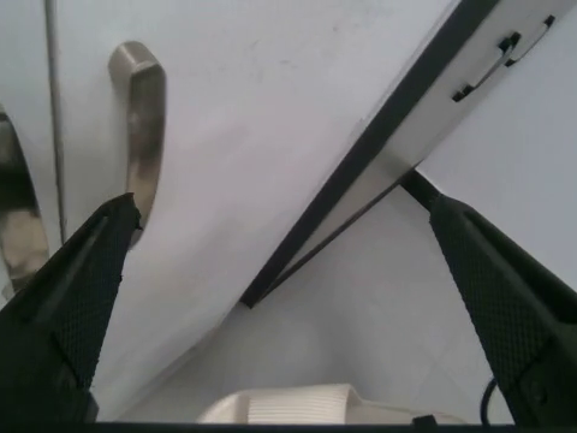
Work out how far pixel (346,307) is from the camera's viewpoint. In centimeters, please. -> About 97.9 centimetres
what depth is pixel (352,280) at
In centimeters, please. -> About 103.1 centimetres
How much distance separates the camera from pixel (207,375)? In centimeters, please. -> About 73.0 centimetres
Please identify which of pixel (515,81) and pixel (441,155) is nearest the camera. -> Pixel (515,81)
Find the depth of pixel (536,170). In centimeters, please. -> About 117.2 centimetres
